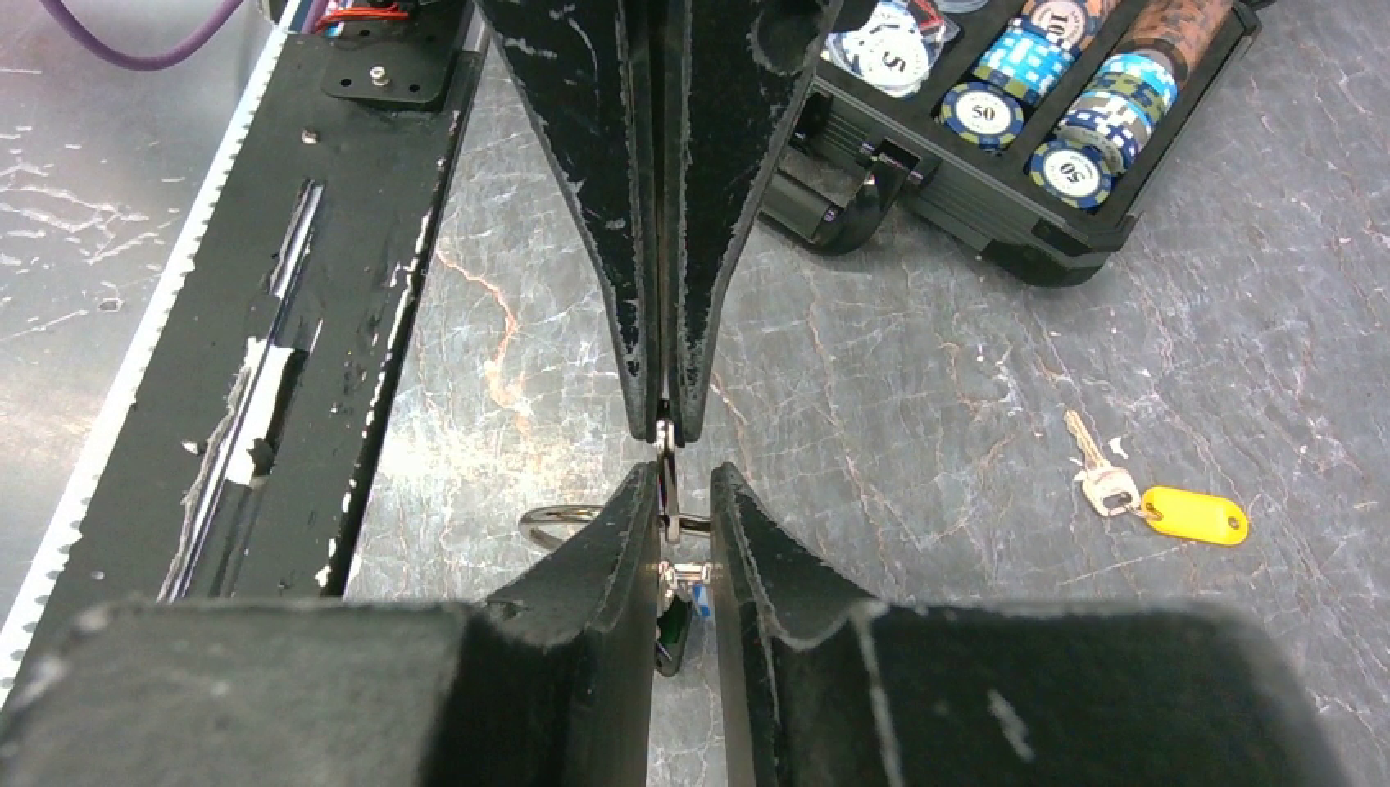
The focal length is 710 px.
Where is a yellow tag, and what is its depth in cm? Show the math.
Pixel: (1189, 515)
Edges: (1142, 506), (1247, 526)
Span in the image = sqrt((1247 - 1142)^2 + (526 - 506)^2) = 107 px
Physical span: about 4.8 cm
Depth = focal length * physical span / span in the image = 710 * 4.8 / 107 = 31.9 cm
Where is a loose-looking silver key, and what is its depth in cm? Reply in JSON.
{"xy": [1107, 482], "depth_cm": 33.1}
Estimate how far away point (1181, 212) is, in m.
0.393
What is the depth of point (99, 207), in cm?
37.4
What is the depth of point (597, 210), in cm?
9.8
